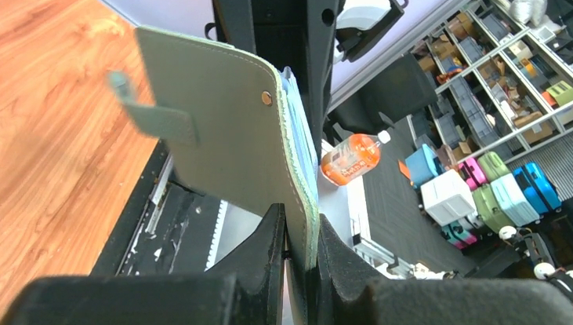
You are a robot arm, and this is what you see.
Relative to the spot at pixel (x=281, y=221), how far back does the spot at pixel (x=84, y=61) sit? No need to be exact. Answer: 19 inches
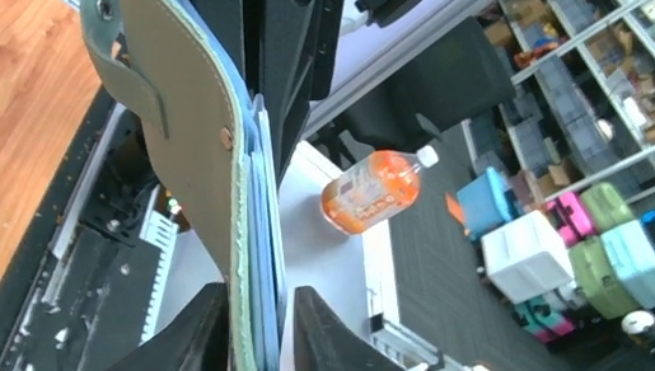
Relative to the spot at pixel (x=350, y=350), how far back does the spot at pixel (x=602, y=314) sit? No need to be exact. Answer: 155 inches
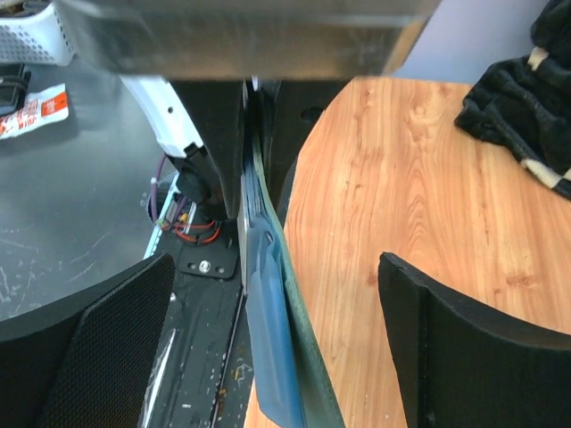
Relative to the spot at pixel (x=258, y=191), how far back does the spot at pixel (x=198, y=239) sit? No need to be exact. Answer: 13 inches
